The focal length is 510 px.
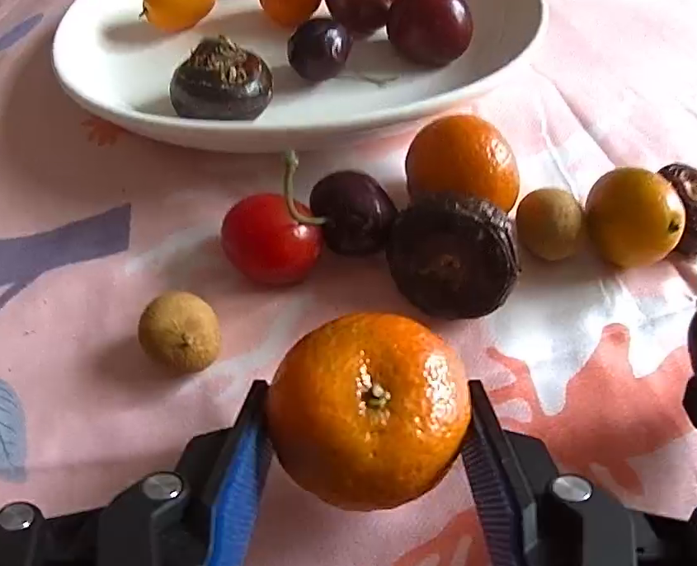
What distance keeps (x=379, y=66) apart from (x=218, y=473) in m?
0.197

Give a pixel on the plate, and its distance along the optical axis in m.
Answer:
[101,69], 0.218 m

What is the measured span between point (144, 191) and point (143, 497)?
0.143 m

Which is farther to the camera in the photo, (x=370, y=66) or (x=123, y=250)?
(x=370, y=66)

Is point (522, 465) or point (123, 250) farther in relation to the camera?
point (123, 250)

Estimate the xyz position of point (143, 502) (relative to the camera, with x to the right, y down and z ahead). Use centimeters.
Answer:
(-3.4, 3.7, 7.4)

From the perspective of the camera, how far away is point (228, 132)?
159mm

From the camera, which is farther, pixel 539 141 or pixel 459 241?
pixel 539 141

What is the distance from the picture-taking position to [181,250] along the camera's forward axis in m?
0.175

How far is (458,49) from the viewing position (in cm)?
21.1

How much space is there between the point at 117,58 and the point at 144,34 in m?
0.025

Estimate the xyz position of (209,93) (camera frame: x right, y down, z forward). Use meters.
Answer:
(-0.054, -0.072, 0.179)

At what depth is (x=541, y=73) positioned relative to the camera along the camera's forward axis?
0.754 feet

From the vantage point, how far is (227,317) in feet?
0.529

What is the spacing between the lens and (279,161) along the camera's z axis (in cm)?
19.6

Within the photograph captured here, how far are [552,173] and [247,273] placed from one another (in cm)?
12.8

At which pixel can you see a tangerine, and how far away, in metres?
[369, 409], 0.098 metres

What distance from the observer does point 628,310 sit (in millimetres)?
160

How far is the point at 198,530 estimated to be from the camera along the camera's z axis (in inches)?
2.88
